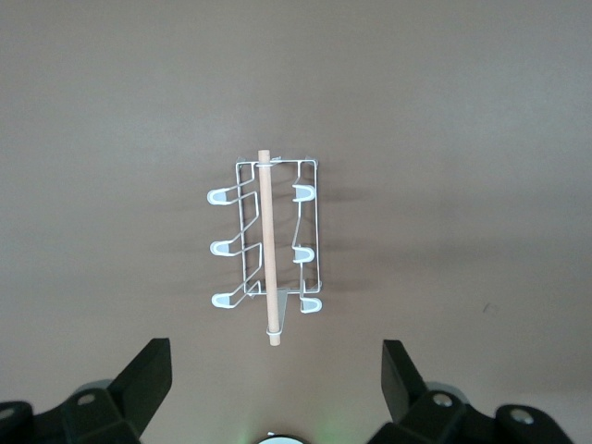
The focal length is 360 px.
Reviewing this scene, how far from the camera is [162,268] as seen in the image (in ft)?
2.097

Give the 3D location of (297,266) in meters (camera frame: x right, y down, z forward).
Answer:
(-0.003, 0.072, 0.630)

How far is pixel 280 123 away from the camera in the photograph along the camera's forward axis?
1.924ft

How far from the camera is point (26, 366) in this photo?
0.684 meters

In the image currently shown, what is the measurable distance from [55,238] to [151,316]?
0.219 metres

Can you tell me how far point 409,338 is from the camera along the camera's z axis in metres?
0.650

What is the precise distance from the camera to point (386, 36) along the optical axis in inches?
21.90

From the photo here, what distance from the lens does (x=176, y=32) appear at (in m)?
0.565

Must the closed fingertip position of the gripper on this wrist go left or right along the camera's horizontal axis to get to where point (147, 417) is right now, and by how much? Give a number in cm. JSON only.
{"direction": "left", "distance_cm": 4.4}

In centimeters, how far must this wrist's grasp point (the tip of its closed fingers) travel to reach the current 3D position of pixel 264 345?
52.5

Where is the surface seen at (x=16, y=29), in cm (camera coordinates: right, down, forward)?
(-45.2, -31.5, 57.1)

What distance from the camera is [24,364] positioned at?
0.684 metres

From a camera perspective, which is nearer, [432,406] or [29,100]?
[432,406]

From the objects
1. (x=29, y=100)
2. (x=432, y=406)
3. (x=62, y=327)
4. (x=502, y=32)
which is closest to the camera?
(x=432, y=406)

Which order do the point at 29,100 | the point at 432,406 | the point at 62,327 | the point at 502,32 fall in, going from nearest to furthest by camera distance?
the point at 432,406, the point at 502,32, the point at 29,100, the point at 62,327

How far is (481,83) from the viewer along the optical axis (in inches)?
22.23

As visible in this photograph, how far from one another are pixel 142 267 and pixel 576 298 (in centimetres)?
77.0

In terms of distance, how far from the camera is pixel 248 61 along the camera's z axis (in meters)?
0.570

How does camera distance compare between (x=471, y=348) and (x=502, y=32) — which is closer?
(x=502, y=32)

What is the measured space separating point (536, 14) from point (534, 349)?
1.840 ft

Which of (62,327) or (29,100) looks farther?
(62,327)

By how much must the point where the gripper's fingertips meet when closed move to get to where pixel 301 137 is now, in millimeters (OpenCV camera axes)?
(14, -208, 425)

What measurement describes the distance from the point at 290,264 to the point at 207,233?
0.155 meters

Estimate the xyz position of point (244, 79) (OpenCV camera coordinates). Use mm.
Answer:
(-87, -237, 575)

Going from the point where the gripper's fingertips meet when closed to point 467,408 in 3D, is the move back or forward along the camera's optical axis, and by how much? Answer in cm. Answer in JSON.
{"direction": "back", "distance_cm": 5.7}

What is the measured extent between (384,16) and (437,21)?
8.3cm

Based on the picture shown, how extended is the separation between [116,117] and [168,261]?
257 millimetres
